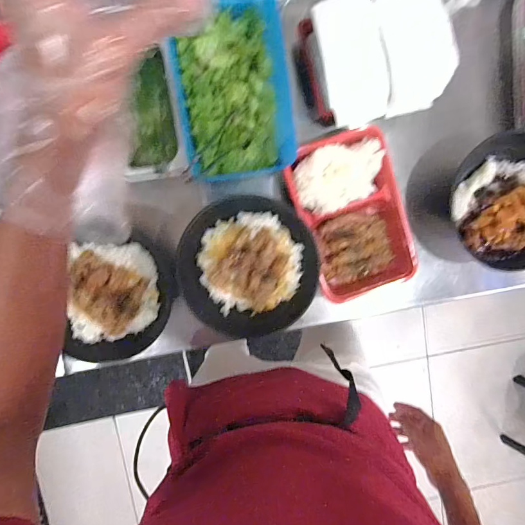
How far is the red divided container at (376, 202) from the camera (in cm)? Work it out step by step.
Edge pixels: (327, 135), (377, 288)
Actual size ~ 22.7 cm
Apparent size = sqrt((377 - 327)**2 + (288 - 135)**2) = 161 px
Focal length ~ 370 px
Distance = focal length * actual size / apparent size = 370 * 22.7 / 161 = 52.2 cm
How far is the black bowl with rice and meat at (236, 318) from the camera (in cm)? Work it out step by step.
Edge pixels: (176, 266), (320, 266)
Actual size ~ 19.4 cm
Apparent size = 320 - 176 = 144 px
Distance = focal length * actual size / apparent size = 370 * 19.4 / 144 = 49.8 cm
